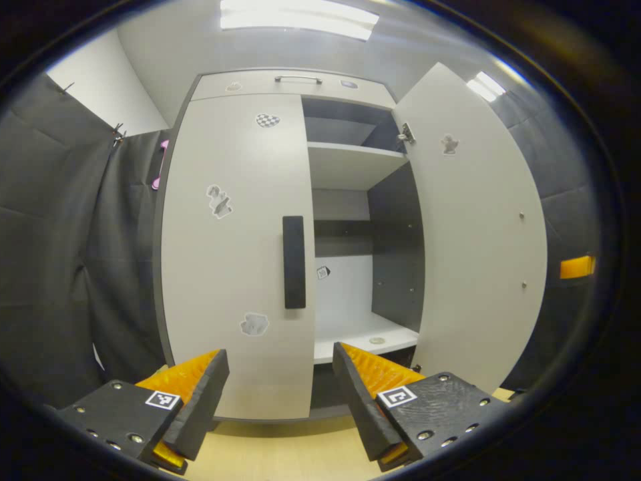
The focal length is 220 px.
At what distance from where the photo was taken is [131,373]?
0.542 m

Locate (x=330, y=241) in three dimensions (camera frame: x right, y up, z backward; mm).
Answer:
(32, -3, -642)

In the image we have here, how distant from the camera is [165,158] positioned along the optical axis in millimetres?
299

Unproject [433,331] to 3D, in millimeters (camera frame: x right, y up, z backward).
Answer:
(241, -203, -358)

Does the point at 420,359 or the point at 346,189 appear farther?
the point at 346,189

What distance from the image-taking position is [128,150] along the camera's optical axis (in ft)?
2.307

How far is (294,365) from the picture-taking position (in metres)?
0.314

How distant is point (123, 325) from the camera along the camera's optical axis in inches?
23.09

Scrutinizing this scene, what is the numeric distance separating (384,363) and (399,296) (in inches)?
17.77

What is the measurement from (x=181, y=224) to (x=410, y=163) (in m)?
0.488

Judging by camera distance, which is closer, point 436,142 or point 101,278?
point 436,142

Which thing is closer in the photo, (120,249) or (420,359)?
(420,359)

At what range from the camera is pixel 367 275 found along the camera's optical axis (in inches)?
26.01

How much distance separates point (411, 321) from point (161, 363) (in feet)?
3.635

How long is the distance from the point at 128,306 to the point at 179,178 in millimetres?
823

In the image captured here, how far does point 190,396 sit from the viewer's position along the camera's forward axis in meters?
0.063

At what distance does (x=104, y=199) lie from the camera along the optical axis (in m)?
0.609

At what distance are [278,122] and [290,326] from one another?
1.411 feet

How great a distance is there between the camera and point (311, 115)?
475mm

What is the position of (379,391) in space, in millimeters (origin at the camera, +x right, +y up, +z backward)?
(35, -83, -78)

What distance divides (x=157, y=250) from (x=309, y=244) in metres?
0.259
